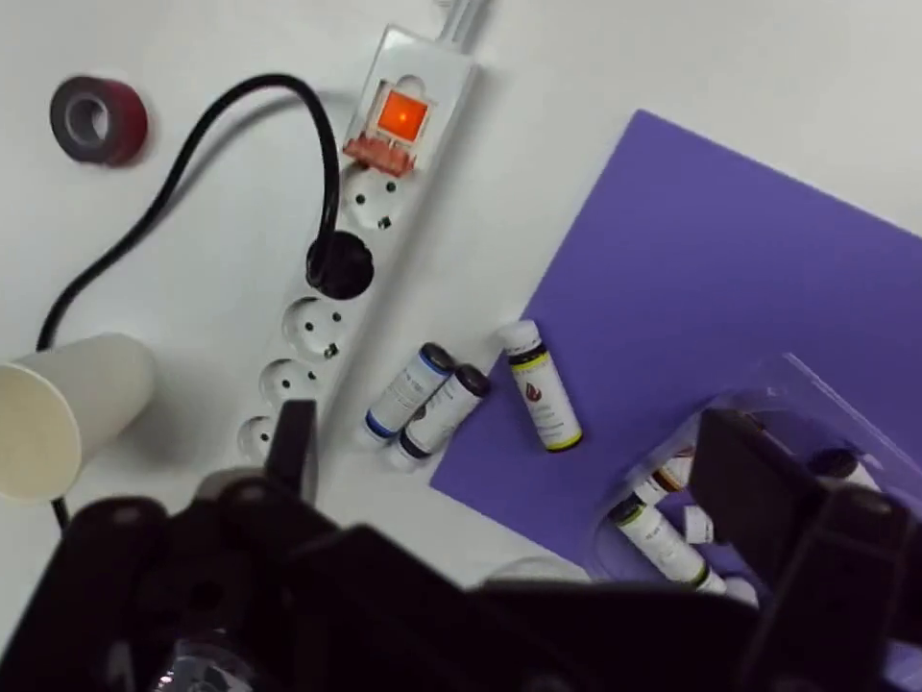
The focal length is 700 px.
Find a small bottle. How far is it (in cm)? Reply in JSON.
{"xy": [529, 358], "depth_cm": 39.7}
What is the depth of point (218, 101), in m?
0.393
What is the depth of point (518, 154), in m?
0.390
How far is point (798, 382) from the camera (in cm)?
39.1
